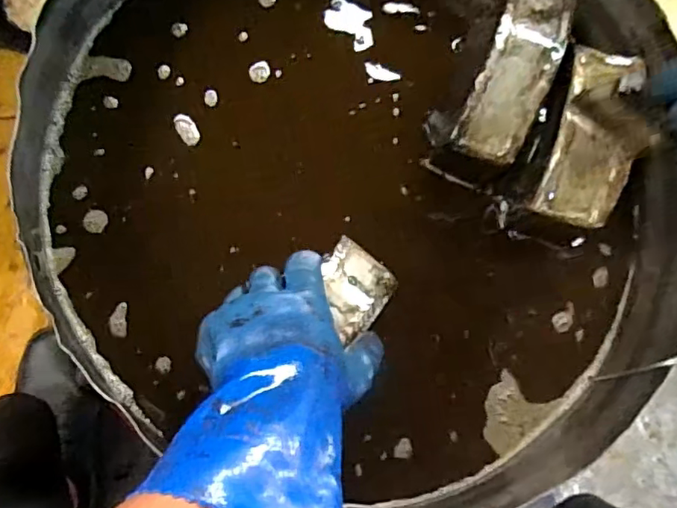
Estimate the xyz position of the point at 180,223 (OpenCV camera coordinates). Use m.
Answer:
(-0.145, -0.028, 0.516)

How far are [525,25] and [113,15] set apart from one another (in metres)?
0.38

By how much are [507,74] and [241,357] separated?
13.39 inches

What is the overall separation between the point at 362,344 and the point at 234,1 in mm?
367

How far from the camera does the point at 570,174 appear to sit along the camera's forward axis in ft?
1.71

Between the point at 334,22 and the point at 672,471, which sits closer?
the point at 334,22

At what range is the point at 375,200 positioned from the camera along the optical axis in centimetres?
56.7

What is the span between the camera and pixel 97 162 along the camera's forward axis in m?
0.51

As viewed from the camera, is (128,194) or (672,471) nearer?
(128,194)

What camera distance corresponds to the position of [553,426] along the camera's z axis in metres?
0.55

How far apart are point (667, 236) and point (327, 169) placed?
317 millimetres

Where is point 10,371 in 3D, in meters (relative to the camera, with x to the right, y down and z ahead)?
(-0.475, 0.169, 0.768)

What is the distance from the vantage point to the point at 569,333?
574 millimetres

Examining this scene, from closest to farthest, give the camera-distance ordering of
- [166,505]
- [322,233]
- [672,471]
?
1. [166,505]
2. [322,233]
3. [672,471]

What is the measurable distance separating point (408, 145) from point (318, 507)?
39.0cm

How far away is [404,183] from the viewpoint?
57.9 centimetres

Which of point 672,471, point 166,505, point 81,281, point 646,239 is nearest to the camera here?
point 166,505

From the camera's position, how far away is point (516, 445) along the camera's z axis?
54.0 centimetres

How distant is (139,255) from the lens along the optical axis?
0.50 metres

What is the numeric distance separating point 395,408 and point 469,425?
0.07 metres

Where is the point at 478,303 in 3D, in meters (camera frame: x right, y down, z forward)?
(0.131, 0.049, 0.566)

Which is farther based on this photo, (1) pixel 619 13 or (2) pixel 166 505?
(1) pixel 619 13

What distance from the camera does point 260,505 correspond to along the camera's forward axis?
0.886 feet
